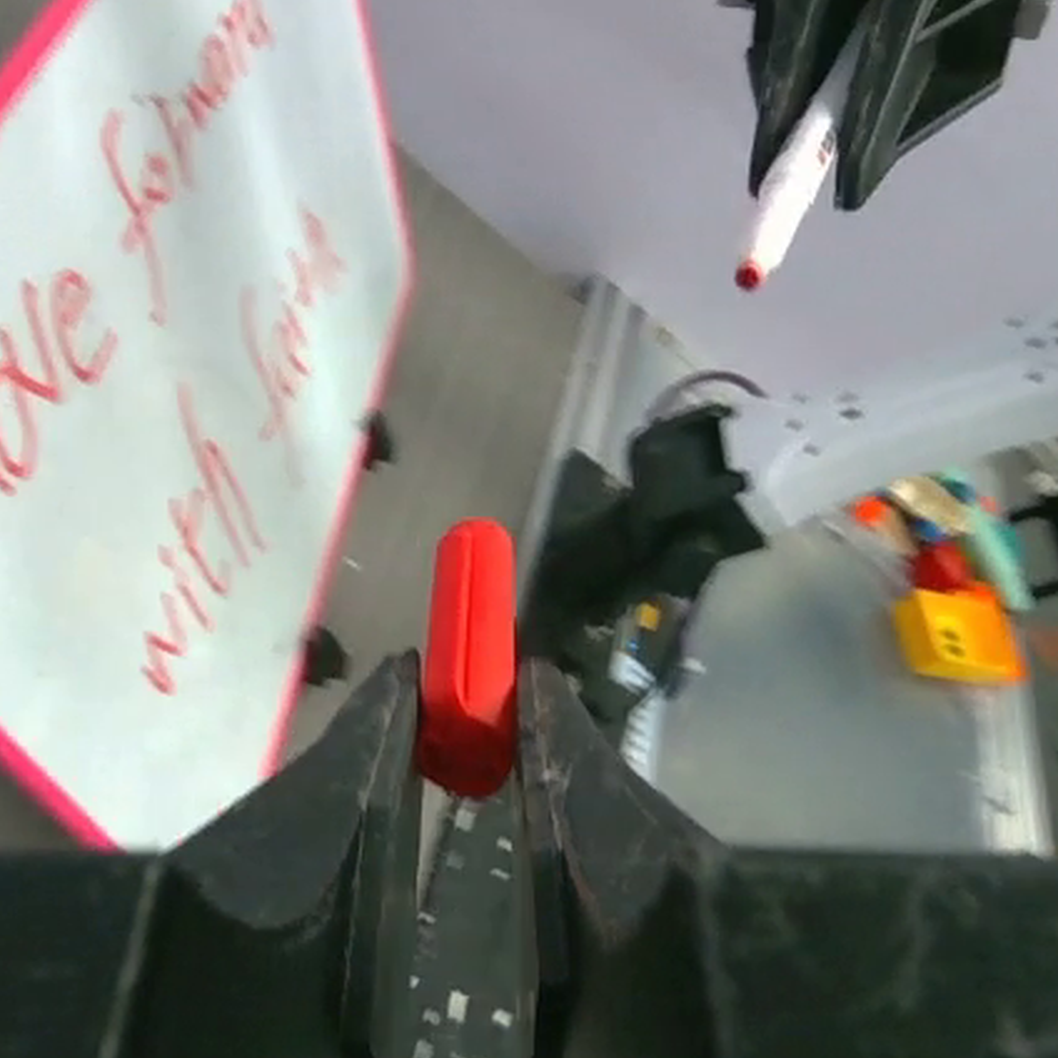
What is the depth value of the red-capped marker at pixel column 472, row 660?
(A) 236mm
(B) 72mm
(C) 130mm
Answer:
C
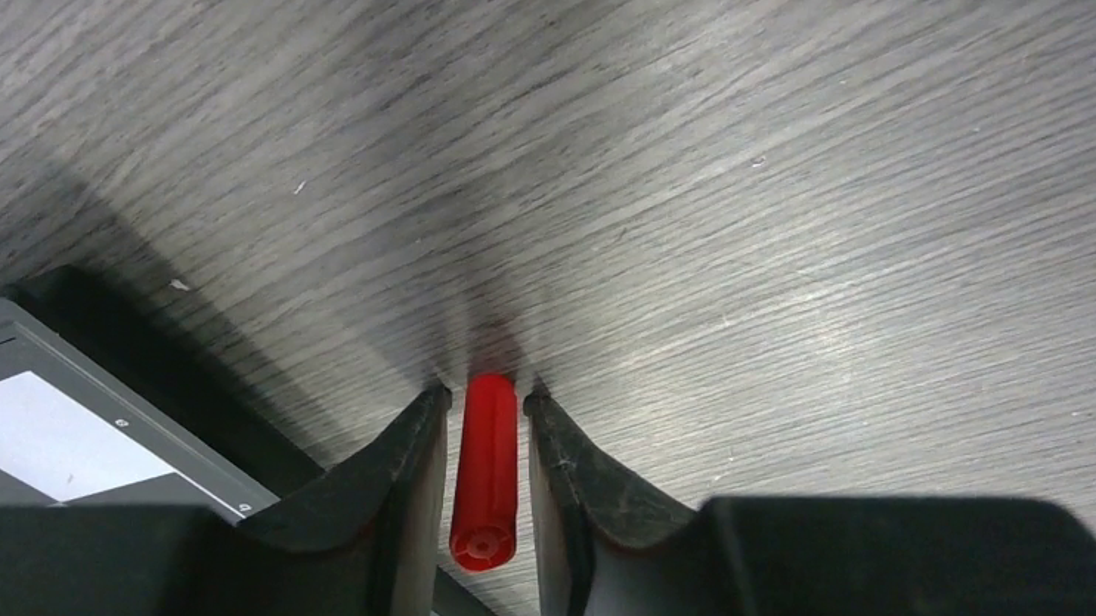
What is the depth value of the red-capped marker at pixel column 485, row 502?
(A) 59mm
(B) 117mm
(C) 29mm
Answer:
B
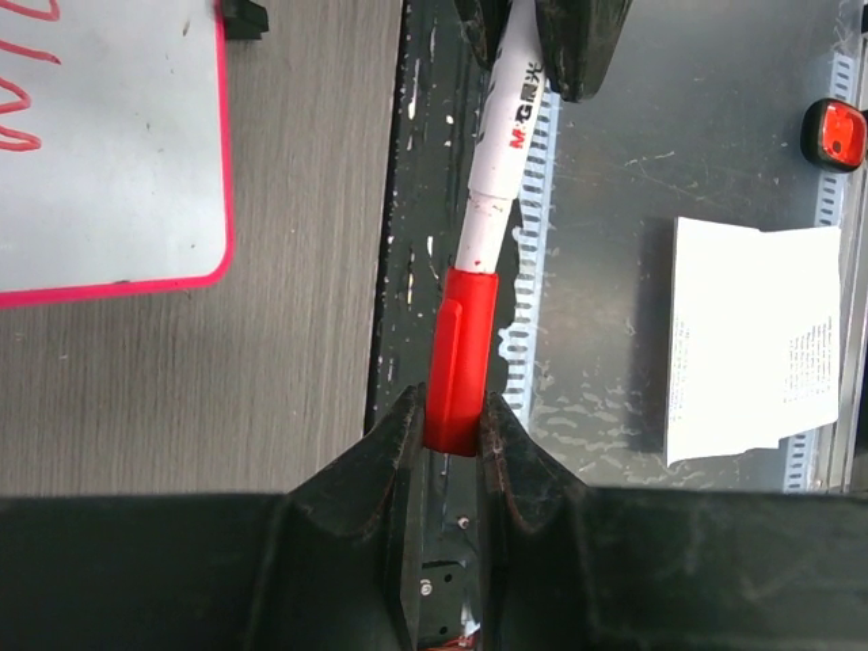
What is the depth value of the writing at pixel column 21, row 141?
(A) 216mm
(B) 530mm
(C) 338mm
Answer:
A
